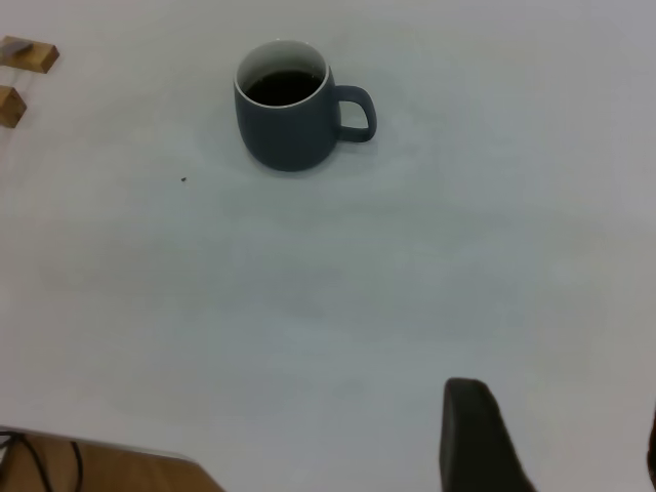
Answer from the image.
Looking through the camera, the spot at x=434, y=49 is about 26in away.
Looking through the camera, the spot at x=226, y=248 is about 22in away.
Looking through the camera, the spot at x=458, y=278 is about 21in away.
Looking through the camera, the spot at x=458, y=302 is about 20in away.
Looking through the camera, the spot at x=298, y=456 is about 18in away.
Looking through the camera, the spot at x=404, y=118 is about 24in away.
